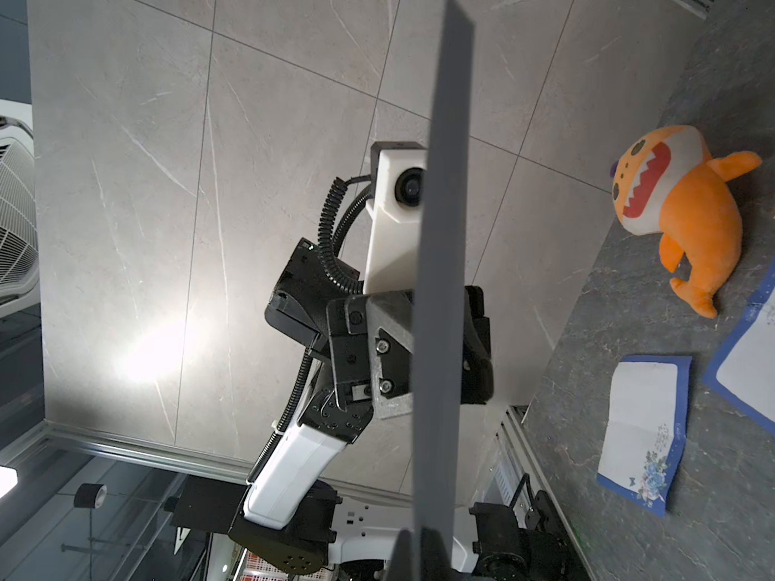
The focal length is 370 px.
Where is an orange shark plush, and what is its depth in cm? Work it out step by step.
Location: (672, 195)
Edge pixels: (612, 187), (740, 238)
Apparent size = √((740 − 612)² + (238 − 187)²) = 138 px
Physical size ≈ 15.7 cm
Depth = focal length × physical size / apparent size = 370 × 15.7 / 138 = 42.1 cm
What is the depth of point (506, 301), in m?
0.74
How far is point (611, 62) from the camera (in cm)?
59.8
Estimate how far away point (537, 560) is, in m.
0.52
